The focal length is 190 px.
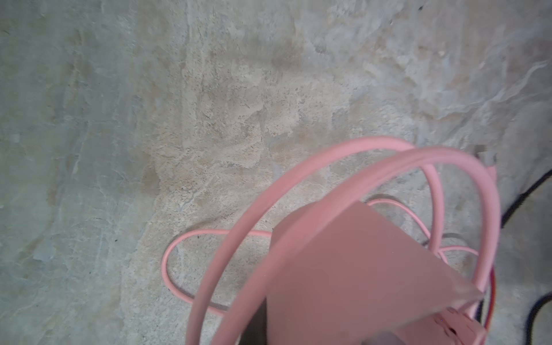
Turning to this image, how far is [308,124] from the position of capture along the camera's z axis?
18.8 centimetres

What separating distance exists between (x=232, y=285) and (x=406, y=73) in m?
0.267

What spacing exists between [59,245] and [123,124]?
0.106 metres

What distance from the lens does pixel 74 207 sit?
0.524 feet

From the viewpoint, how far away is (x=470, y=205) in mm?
218

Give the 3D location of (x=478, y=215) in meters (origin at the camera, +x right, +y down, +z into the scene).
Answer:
(0.242, 0.034, 0.220)

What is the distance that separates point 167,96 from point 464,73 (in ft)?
1.022

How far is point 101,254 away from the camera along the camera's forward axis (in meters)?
0.163

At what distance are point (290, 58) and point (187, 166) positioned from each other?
13.5cm

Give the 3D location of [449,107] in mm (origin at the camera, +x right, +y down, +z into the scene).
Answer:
(201, -78, 212)

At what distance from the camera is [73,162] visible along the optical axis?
6.26 inches

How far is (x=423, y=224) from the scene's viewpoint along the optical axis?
0.209m

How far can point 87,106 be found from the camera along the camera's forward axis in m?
0.160

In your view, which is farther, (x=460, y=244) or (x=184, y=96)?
(x=460, y=244)

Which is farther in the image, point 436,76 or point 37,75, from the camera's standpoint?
point 436,76

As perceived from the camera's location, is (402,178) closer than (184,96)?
No

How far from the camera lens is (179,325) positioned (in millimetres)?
174

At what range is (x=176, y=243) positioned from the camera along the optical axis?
17.2cm

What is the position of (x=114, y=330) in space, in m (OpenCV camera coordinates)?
(-0.131, 0.118, 0.166)

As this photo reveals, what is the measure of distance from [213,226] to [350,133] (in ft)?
0.521

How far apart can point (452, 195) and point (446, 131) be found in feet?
0.217
